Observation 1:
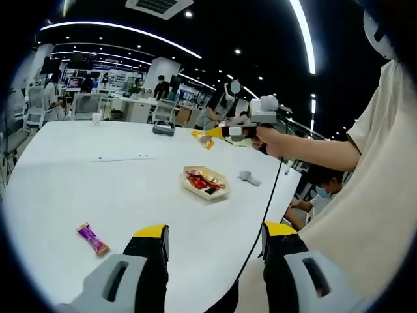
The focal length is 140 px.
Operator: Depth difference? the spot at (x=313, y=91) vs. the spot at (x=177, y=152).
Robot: I'd say 222.8 cm.
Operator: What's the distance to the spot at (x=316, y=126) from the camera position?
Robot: Roughly 435.5 cm.
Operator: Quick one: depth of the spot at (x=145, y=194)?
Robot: Depth: 38.3 cm.
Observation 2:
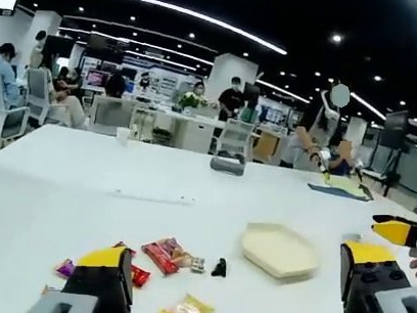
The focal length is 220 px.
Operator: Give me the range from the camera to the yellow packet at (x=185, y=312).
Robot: Roughly 25.0 cm from the viewpoint.
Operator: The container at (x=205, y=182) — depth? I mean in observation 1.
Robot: 55.0 cm or so.
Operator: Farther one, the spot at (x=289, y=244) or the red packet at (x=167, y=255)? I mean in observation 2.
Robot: That's the spot at (x=289, y=244).
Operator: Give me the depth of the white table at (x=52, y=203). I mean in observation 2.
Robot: Somewhere near 40.8 cm.
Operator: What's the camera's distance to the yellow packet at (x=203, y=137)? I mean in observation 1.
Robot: 37.4 cm.
